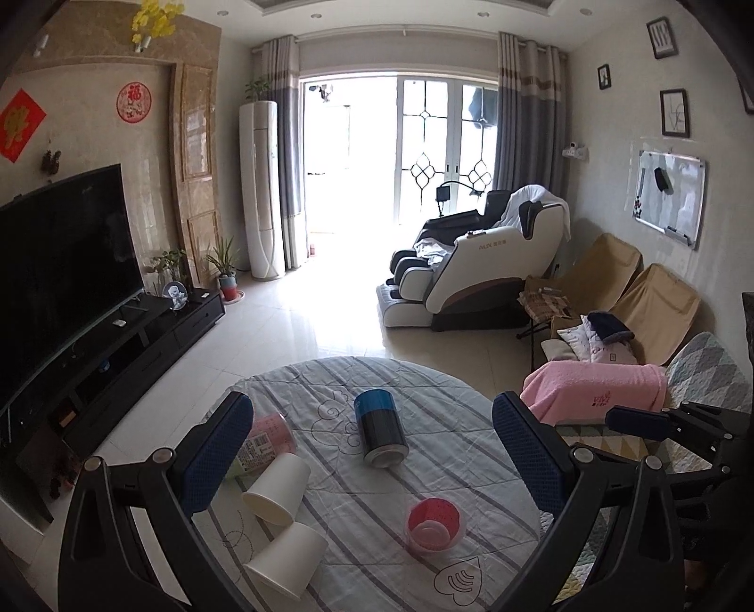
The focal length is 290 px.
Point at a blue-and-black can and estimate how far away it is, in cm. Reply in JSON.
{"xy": [383, 440], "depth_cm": 35.8}
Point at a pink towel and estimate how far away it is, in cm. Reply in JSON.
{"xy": [564, 390], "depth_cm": 70.3}
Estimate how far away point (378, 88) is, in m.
2.562
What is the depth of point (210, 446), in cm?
7.4
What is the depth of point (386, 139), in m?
2.862
